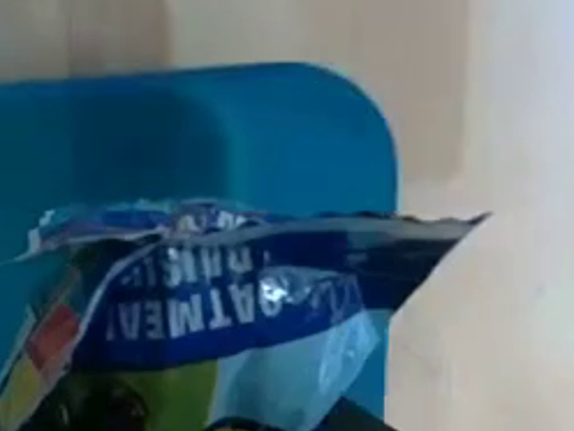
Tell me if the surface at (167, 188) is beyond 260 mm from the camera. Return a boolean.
false

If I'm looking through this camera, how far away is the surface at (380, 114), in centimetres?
It's 19.5 cm away.

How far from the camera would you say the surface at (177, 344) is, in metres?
Close to 0.070 m.

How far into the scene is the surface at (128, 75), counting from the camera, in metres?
I'd say 0.172 m.

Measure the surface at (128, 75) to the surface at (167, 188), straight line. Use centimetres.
It comes to 2.8 cm.

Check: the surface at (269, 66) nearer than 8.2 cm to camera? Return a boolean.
false

